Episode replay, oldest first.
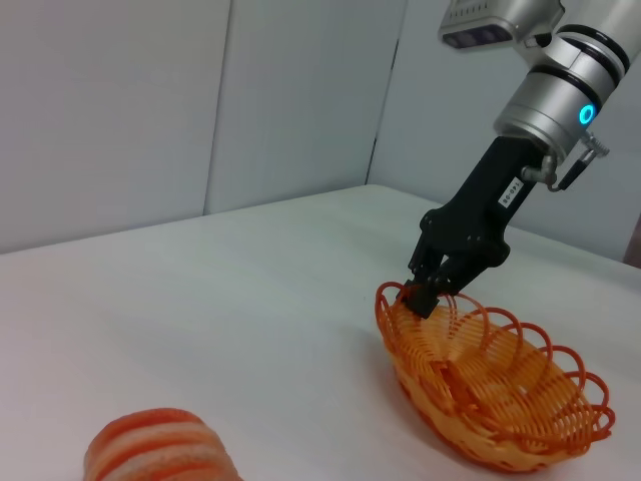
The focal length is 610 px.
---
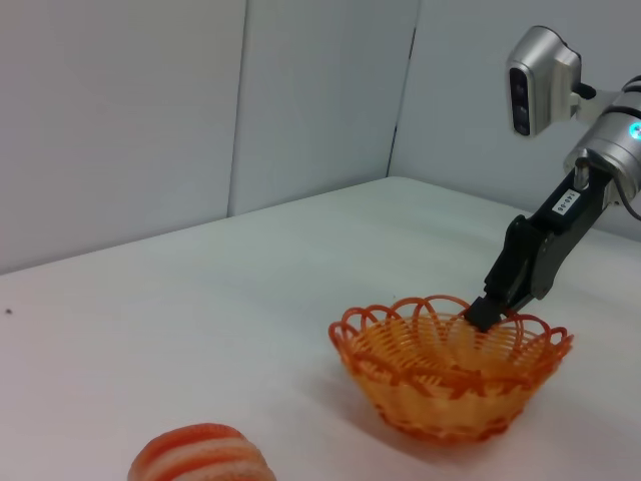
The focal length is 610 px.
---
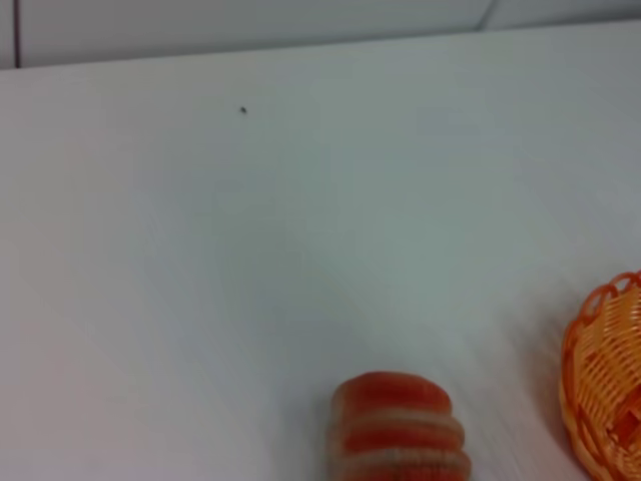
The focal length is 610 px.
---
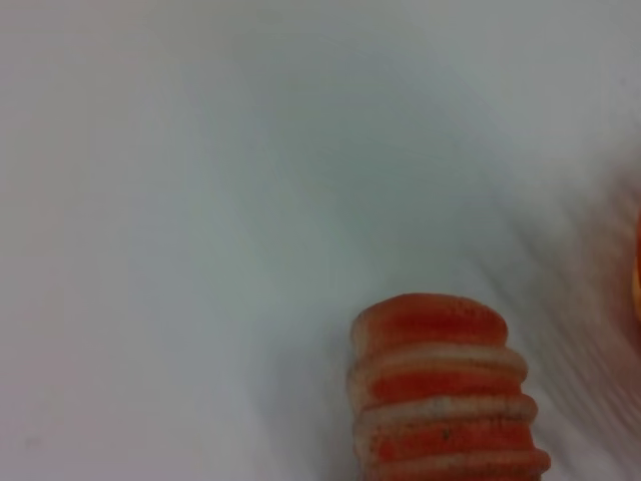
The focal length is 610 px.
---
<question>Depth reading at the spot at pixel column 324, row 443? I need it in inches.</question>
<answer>8.4</answer>
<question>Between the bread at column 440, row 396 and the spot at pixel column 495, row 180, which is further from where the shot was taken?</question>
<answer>spot at pixel column 495, row 180</answer>
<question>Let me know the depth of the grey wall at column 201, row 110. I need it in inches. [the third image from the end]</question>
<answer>22.2</answer>
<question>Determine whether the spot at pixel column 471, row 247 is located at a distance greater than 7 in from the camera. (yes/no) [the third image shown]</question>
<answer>Yes.</answer>
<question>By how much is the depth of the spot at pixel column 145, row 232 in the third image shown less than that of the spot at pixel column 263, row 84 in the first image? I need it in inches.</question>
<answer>13.4</answer>
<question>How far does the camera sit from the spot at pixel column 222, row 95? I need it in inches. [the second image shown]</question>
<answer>22.8</answer>
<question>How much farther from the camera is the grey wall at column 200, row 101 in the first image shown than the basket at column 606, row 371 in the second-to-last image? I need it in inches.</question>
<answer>9.9</answer>
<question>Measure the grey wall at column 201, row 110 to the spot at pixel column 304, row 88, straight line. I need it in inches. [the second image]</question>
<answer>6.4</answer>
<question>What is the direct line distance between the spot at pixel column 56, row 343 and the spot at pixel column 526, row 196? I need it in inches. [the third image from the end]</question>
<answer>26.2</answer>
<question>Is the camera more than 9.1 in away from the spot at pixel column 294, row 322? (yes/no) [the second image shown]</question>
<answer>Yes.</answer>
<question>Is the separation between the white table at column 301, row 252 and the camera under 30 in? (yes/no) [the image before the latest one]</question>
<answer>Yes.</answer>
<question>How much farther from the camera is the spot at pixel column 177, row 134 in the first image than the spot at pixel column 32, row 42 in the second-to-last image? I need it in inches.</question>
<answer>8.4</answer>
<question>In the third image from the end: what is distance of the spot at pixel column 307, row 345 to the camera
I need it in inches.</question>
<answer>16.6</answer>
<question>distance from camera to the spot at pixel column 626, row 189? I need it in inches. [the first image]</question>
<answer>30.6</answer>
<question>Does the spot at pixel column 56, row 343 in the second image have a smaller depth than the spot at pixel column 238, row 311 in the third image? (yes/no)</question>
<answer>No.</answer>
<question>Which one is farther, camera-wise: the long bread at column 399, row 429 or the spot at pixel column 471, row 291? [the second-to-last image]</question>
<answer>spot at pixel column 471, row 291</answer>
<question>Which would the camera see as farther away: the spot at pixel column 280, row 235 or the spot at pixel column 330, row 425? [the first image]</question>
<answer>spot at pixel column 280, row 235</answer>
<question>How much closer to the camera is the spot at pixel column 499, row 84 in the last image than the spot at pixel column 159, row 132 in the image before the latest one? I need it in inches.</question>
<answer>2.3</answer>
